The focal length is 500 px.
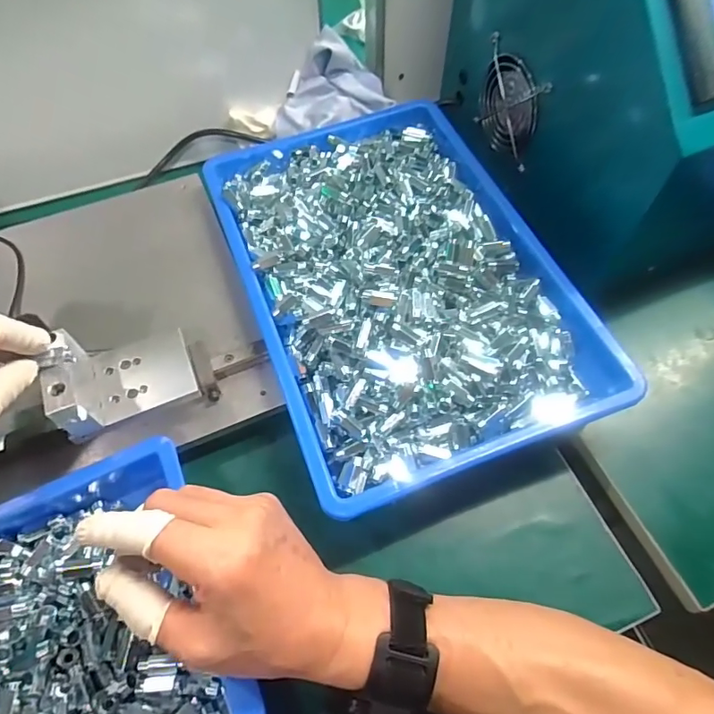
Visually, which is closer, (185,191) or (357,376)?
(357,376)

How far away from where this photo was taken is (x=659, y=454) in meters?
0.396

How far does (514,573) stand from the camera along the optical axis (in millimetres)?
347

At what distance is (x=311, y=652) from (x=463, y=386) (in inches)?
7.84

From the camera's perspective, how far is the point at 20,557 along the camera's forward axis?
34.1 centimetres

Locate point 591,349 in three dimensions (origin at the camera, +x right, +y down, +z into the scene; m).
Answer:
(0.181, -0.006, 0.385)

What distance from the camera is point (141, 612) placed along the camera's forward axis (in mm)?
249

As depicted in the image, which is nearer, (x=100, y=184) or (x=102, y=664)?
(x=102, y=664)

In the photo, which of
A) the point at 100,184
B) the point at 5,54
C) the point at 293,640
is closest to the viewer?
the point at 293,640

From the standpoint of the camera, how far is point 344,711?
279 millimetres

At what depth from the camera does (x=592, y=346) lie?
0.384 m

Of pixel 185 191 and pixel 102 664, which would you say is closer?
pixel 102 664

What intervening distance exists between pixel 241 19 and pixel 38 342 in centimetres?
37.7

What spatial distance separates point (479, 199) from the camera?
0.479 meters

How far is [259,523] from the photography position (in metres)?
0.258

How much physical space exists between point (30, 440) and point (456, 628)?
12.71 inches

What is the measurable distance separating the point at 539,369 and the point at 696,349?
164mm

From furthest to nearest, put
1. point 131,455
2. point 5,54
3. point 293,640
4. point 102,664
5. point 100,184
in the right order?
point 100,184 > point 5,54 > point 131,455 > point 102,664 > point 293,640

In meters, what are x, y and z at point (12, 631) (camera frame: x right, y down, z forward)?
(-0.214, 0.171, 0.312)

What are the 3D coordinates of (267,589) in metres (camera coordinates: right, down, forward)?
(-0.045, 0.116, 0.250)

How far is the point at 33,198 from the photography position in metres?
0.530

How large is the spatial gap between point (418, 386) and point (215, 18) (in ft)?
1.344

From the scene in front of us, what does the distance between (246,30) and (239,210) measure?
19.7 cm
